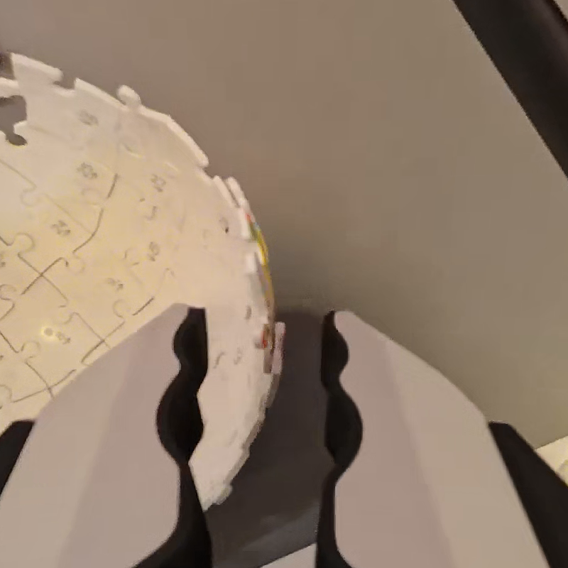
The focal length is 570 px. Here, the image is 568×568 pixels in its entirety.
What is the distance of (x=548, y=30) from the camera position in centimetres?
18.8

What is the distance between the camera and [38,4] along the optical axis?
9.65 inches

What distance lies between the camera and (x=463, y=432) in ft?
0.294

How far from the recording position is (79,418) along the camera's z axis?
0.089 m

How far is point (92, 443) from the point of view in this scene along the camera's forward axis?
84 mm

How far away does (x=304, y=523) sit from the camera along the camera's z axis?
0.171 meters
